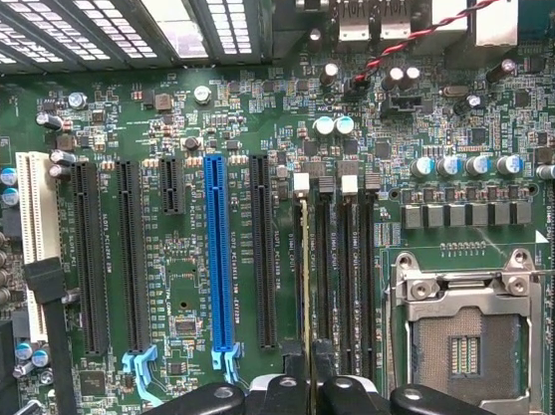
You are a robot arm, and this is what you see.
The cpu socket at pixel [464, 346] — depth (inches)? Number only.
7.3

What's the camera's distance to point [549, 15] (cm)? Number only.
17.9

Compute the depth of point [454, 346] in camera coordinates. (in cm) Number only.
18.6

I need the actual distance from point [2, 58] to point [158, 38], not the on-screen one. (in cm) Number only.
7.1

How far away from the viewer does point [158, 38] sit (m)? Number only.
0.153

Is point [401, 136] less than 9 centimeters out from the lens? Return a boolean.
false

